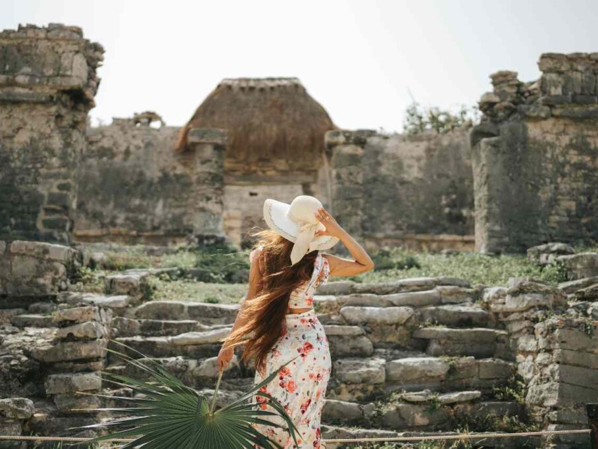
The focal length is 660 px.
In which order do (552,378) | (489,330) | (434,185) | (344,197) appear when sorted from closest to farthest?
(552,378) → (489,330) → (344,197) → (434,185)

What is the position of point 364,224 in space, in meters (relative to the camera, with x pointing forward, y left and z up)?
(16.04, -1.60, -0.01)

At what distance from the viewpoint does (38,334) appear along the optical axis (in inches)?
249

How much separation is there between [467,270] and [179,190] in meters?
8.28

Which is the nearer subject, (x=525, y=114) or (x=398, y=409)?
(x=398, y=409)

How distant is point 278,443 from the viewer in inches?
140

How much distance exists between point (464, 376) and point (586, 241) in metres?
6.25

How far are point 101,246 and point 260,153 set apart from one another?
14.9 feet

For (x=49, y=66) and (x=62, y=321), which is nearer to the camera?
(x=62, y=321)

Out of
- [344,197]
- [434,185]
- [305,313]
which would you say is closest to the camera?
[305,313]

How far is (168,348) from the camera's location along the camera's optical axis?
6.30m

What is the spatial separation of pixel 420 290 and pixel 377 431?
9.39ft

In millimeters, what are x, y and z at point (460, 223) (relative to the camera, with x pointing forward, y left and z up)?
(16221, -3962, 24)

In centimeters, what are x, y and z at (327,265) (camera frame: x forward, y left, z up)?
(407, -17, -25)

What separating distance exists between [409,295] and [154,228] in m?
9.33

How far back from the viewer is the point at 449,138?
54.5 ft

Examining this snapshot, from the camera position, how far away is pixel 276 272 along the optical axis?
3.85 metres

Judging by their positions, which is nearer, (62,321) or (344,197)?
(62,321)

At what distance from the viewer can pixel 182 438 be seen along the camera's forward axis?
3324 millimetres

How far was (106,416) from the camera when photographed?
18.0ft

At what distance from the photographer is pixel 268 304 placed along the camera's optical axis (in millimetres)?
3736

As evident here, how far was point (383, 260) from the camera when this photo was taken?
1039 centimetres

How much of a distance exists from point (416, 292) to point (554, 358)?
2.08 m
